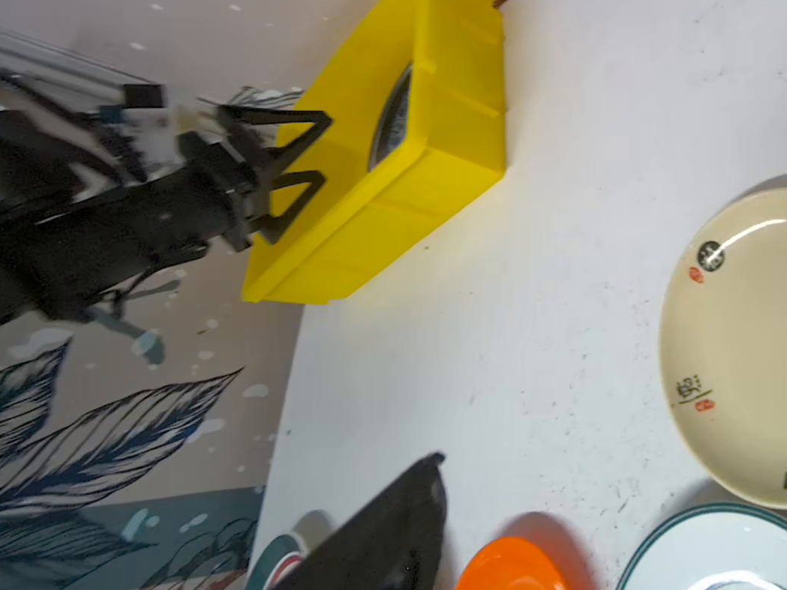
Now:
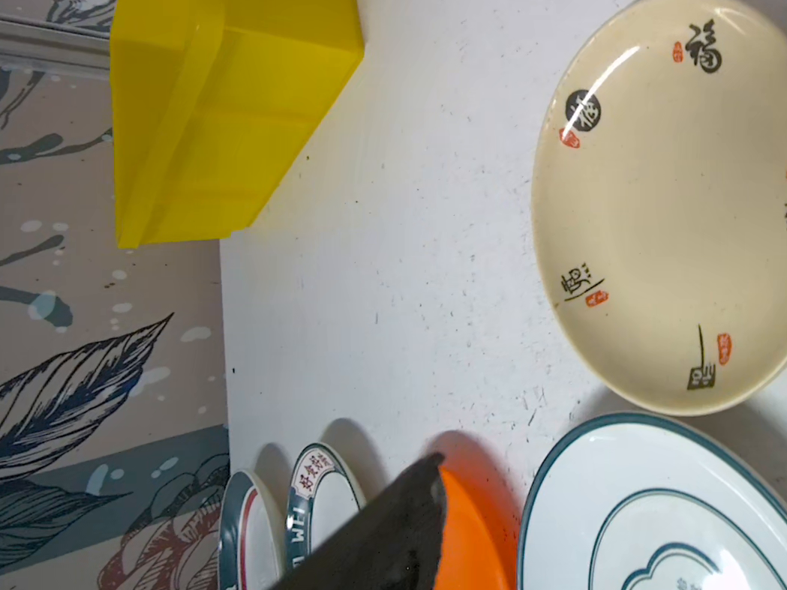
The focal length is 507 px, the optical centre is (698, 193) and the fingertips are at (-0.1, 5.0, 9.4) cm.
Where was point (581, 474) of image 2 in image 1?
[675, 556]
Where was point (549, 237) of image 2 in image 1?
[670, 349]
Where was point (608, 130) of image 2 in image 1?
[729, 274]
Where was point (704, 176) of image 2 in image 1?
out of view
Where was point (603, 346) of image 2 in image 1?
[709, 445]
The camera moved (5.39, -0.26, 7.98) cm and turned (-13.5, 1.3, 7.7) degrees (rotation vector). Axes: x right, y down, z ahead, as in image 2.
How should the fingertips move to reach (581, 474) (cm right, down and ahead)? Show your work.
Same point in image 1: (675, 556)
Lens distortion: small
Corrected for the turn = (675, 556) rotated by (13.5, -1.3, -7.7) degrees = (702, 400)
Parallax in x = 702 − 581 = 121 px
Pixels from centre = 702 − 698 = 4 px
Depth = (focal length × move right − pixels from centre × move ahead) / parallax = (507 × 5.39 − 4 × 7.98) / 121 = (2732.73 − 31.92) / 121 = 2700.81 / 121 = 22.3 cm
Right of the camera ≈ -5.2 cm
Down from the camera ≈ 11.6 cm
Offset = (right, down, depth) − fingertips = (-5.2, 11.6, 22.3) − (-0.1, 5.0, 9.4) = (-5.1, 6.6, 12.9) cm
Would the fingertips close on that exact spot? no
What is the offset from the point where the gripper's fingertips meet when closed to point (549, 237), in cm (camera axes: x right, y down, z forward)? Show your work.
Same point in image 1: (670, 349)
Lens distortion: small
Corrected for the turn = (670, 349) rotated by (13.5, -1.3, -7.7) degrees = (672, 228)
Parallax in x = 672 − 549 = 123 px
Pixels from centre = 672 − 698 = -26 px
Depth = (focal length × move right − pixels from centre × move ahead) / parallax = (507 × 5.39 − (-26) × 7.98) / 123 = (2732.73 − (-207.48)) / 123 = 2940.21 / 123 = 23.9 cm
Right of the camera ≈ -7.1 cm
Down from the camera ≈ 1.9 cm
Offset = (right, down, depth) − fingertips = (-7.1, 1.9, 23.9) − (-0.1, 5.0, 9.4) = (-7.0, -3.1, 14.5) cm
Would the fingertips close on that exact spot? no
